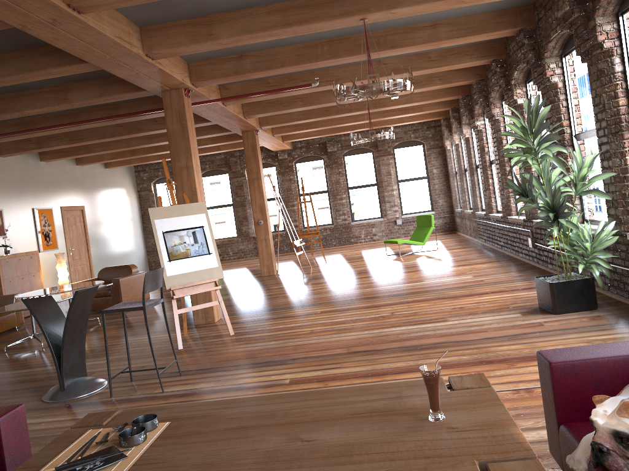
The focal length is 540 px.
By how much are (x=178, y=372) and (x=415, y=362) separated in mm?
2157

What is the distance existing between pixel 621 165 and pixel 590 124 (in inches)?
42.2

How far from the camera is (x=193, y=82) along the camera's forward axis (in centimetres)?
702

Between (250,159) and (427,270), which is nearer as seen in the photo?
(427,270)

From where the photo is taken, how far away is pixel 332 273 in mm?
10377

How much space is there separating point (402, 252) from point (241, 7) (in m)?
8.12

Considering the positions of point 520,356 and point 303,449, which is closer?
point 303,449

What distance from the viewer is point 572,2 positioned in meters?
5.14

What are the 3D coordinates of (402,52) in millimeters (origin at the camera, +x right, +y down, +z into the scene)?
(1117, -2020, 6947)

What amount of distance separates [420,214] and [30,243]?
33.1 feet

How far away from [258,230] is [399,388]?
9.37 m

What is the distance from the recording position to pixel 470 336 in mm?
4789

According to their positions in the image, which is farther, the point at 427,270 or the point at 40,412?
the point at 427,270

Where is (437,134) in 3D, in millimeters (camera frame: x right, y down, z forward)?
(3544, -2213, 15736)

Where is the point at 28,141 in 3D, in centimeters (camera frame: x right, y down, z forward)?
(-546, -131, 1039)

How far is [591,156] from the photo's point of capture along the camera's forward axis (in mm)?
4756

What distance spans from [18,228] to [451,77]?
29.1 ft

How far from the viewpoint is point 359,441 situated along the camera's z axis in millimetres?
1777

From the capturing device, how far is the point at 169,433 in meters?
2.07

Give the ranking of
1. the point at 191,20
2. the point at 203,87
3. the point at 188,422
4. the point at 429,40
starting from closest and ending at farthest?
the point at 188,422, the point at 191,20, the point at 429,40, the point at 203,87

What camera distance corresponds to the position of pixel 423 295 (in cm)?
700

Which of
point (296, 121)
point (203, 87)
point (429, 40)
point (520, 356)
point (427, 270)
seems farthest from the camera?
point (296, 121)

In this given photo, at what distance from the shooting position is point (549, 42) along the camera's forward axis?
621 centimetres
